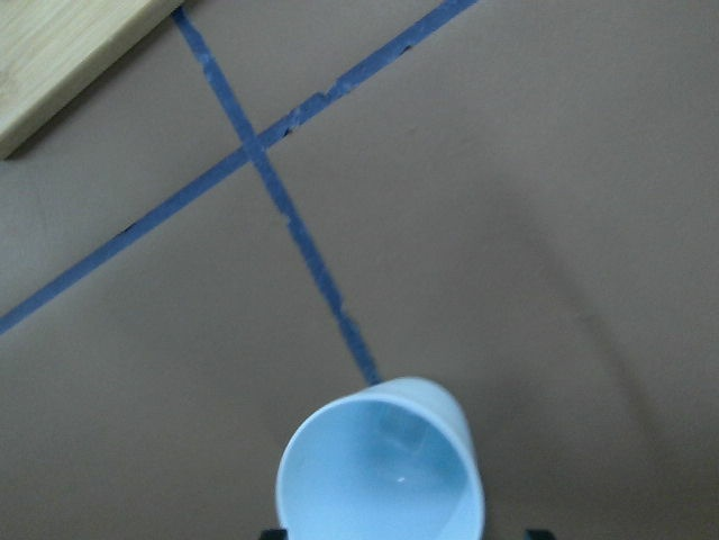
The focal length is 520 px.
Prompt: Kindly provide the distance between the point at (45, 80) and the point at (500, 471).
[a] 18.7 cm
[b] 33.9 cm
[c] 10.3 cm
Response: b

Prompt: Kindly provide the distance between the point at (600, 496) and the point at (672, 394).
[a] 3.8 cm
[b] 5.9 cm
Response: b

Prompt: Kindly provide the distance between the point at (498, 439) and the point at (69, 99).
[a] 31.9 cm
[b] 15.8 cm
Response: a

